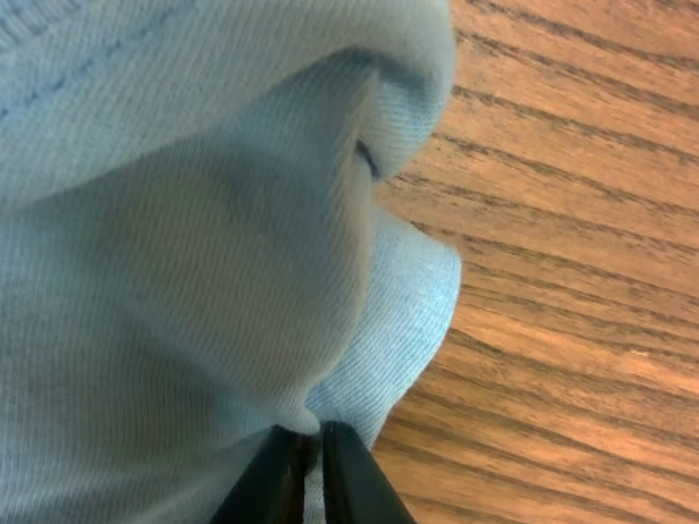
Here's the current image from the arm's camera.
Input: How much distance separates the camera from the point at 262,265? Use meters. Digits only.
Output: 0.086
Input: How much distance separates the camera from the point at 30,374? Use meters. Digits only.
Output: 0.081
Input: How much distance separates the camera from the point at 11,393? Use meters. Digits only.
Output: 0.080
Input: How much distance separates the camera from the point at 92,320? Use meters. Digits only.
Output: 0.083
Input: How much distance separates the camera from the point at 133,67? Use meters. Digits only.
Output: 0.074
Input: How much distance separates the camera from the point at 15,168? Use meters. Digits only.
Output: 0.073
